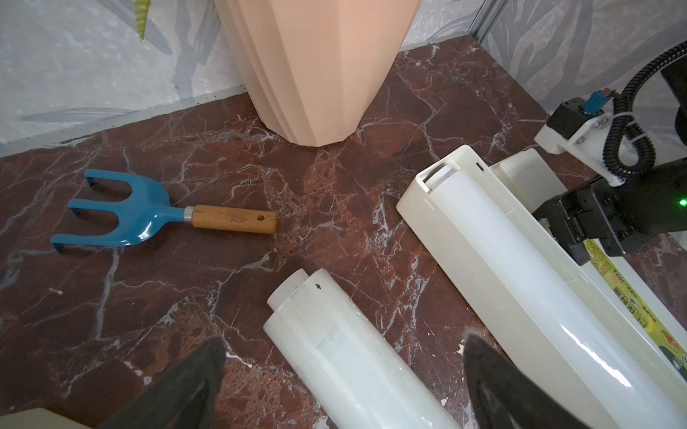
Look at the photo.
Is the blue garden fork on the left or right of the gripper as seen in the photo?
left
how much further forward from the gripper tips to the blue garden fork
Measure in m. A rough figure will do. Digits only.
0.14
